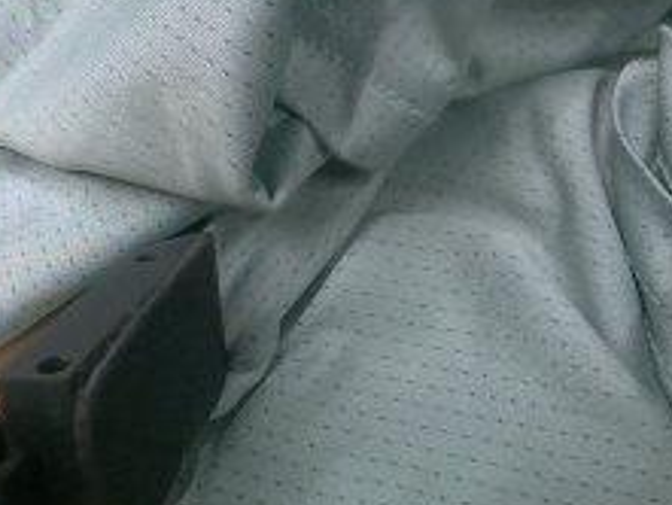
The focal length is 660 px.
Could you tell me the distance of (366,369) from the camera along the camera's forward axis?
9.6 centimetres

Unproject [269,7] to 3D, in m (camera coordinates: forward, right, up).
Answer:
(0.091, -0.009, 0.034)

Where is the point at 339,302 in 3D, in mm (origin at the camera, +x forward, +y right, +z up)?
(101, 1, -8)

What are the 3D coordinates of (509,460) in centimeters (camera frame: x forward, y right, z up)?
(8.7, 2.3, -2.8)

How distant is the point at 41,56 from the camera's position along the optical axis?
0.382 ft

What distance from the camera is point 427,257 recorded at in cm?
10.2

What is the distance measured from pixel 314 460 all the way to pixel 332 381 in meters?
0.011

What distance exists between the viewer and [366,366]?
0.096 m

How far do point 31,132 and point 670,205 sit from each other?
100 mm

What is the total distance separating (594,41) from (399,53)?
4.8cm

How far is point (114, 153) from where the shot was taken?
0.101 metres

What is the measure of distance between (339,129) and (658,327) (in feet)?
0.186

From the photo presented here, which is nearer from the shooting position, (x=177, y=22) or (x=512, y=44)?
(x=177, y=22)

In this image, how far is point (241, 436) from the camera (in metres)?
0.093

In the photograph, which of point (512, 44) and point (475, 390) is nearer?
point (475, 390)

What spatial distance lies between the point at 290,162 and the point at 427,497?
0.052m

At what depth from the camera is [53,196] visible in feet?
0.351

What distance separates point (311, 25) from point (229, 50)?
1.6 centimetres

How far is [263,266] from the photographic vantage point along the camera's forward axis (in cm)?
10.3

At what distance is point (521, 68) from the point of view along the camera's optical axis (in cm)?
11.8
